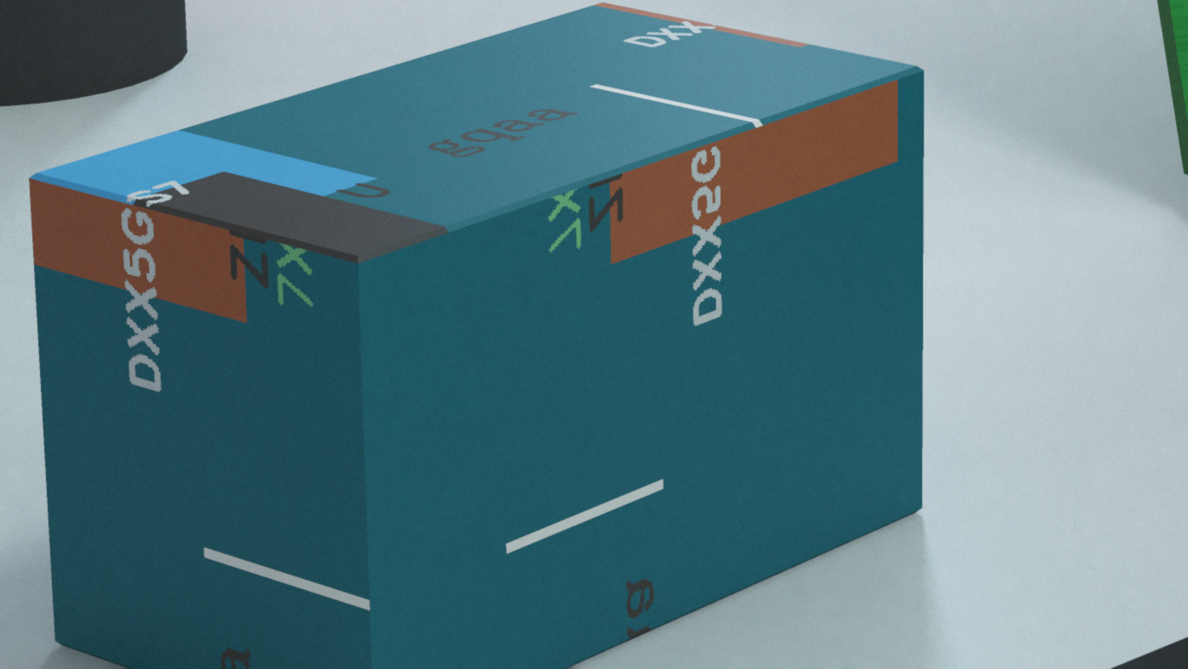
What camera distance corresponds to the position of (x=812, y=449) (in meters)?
0.786

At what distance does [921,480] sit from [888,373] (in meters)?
0.023

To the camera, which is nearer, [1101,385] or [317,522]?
[317,522]

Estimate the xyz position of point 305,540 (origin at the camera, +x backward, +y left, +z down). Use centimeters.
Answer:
(-71.7, 4.3, 3.1)

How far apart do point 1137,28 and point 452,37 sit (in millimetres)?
158

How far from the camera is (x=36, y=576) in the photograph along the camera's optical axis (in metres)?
0.792

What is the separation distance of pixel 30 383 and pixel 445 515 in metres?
0.185

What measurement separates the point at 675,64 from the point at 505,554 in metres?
0.102

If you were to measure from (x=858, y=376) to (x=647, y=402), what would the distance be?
5.4 centimetres

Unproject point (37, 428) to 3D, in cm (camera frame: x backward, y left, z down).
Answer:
(-86.1, 9.9, 1.7)

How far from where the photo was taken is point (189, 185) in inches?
28.75

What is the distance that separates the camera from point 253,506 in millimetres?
722

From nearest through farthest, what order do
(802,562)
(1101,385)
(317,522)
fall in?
(317,522), (802,562), (1101,385)

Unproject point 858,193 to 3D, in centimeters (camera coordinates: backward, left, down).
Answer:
(-78.1, -4.3, -2.3)

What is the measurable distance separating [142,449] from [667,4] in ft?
1.392

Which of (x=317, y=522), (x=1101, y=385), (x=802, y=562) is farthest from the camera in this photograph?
(x=1101, y=385)

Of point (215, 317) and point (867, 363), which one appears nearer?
point (215, 317)

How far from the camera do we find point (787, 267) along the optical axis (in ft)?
2.529

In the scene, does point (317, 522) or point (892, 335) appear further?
point (892, 335)

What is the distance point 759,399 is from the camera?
772 mm

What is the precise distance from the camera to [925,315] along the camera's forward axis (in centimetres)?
91.4

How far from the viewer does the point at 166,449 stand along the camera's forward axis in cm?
73.2

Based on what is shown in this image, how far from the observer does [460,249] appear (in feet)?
2.330
